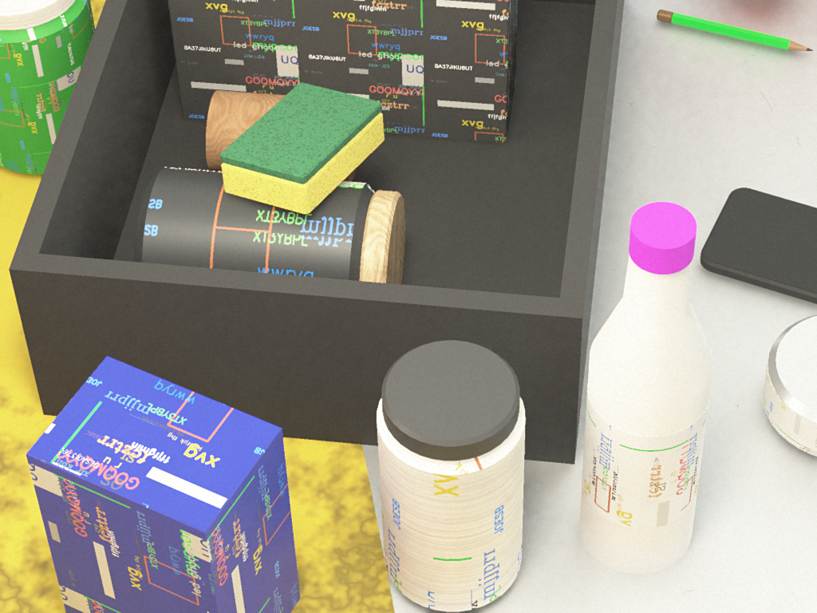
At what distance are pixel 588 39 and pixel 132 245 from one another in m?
0.34

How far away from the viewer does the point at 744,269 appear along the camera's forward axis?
1.25 meters

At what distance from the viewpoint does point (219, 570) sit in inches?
39.21

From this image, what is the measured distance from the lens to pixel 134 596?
1.04 m

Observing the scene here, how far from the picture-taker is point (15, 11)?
1.23 meters

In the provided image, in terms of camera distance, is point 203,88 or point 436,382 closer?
point 436,382

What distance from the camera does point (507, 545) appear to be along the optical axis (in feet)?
3.52

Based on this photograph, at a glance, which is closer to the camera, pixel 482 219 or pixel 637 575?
pixel 637 575

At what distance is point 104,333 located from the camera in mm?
1136

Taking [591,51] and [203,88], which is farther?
[203,88]

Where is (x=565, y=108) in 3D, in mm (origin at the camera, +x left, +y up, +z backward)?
(-100, 126, -1353)

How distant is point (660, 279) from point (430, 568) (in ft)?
0.67

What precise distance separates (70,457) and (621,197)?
1.457 feet

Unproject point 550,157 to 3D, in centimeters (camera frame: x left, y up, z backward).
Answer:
(-8.8, 9.3, -132.3)

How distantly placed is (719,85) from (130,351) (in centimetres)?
44.8

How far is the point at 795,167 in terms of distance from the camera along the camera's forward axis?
4.318 feet

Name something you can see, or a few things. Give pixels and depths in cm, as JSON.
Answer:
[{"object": "bottle", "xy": [647, 404], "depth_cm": 101.2}, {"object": "jar", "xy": [451, 474], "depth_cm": 100.9}]

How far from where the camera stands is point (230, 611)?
102.6cm
